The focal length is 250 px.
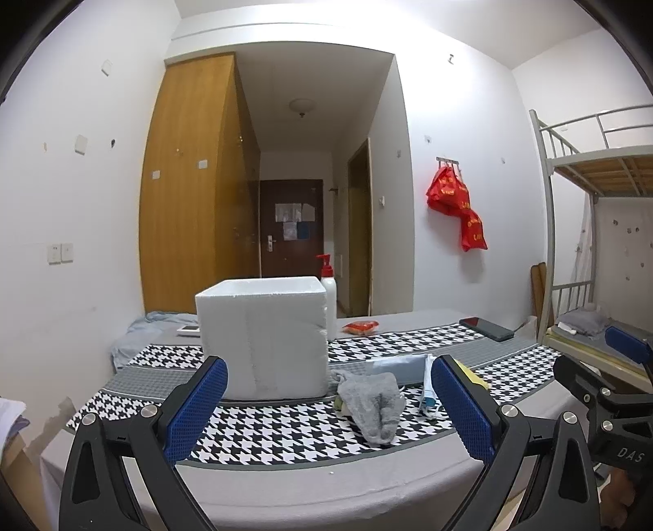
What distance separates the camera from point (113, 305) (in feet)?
3.379

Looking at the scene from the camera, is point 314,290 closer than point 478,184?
Yes

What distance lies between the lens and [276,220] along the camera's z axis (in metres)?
3.880

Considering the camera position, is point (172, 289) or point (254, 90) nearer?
point (172, 289)

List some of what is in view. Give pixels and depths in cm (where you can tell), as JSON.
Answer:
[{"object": "white foam box", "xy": [263, 339], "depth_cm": 31.7}, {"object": "wooden wardrobe", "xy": [191, 184], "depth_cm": 134.3}, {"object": "grey-blue pouch", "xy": [398, 367]}, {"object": "pump bottle", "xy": [328, 294]}, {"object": "houndstooth cloth", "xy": [285, 433], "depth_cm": 26.6}, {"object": "black phone", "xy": [485, 328], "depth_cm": 55.1}]

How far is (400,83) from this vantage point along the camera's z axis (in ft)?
4.455

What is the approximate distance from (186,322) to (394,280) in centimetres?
148.6

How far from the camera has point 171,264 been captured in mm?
1399

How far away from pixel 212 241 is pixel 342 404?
55.37 inches

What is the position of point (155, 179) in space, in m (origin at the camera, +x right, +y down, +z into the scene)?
(-1.159, -0.703, 1.284)

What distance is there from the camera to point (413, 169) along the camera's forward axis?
1.459 meters

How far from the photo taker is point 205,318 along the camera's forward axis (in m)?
0.302

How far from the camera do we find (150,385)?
33.3 centimetres

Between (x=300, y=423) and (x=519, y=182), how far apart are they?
2.455m

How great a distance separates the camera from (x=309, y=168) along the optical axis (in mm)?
3837

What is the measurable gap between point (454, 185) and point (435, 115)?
605mm

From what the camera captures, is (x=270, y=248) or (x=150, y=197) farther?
(x=270, y=248)

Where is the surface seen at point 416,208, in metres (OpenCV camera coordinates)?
(0.562, -0.485, 1.498)
